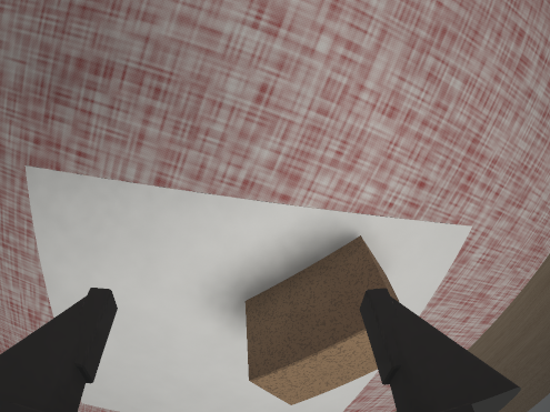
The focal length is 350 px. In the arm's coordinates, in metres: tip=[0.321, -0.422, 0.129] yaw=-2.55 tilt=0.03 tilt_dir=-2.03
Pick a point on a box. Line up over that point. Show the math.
Box: at (315, 325)
Where the gripper would land: (234, 165)
Gap right in the image ≈ 0.043 m
Gap up in the image ≈ -0.074 m
Image right, in the arm's axes = (cos(yaw), sin(yaw)) = (cos(-2.55), sin(-2.55)) = (-0.830, -0.558)
Image up, in the arm's axes = (-sin(yaw), cos(yaw)) = (0.558, -0.830)
Move = gap right * image right + gap up * image up = 0.043 * (-0.830, -0.558) + (-0.074) * (0.558, -0.830) = (-0.077, 0.037) m
New position = tip + move = (0.321, -0.422) + (-0.077, 0.037) = (0.244, -0.385) m
Distance to move = sqrt((-0.077)^2 + 0.037^2) = 0.085 m
Already lined up (within 0.02 m)? 0.085 >= 0.02, so no
